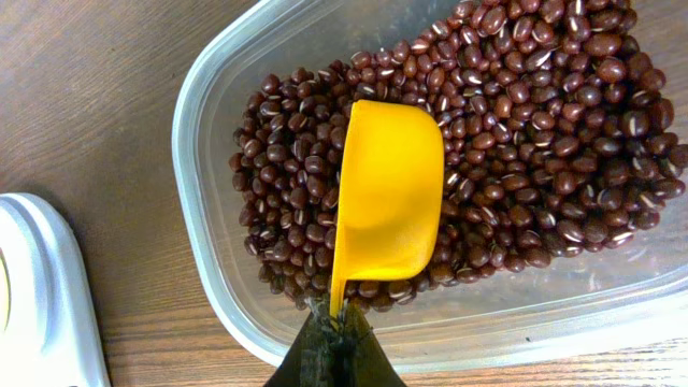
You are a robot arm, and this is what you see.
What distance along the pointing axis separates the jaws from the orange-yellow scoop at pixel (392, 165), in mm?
Around 25 mm to go.
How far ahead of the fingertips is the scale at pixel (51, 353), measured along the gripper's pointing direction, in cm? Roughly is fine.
The scale at pixel (51, 353) is 11 cm ahead.
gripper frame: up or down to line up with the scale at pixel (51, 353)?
It's down.
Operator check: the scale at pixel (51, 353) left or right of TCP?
Pretty sure it's left.
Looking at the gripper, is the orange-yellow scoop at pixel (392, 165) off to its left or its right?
Right!
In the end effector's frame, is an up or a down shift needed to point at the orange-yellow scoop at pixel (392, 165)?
The gripper should go up.
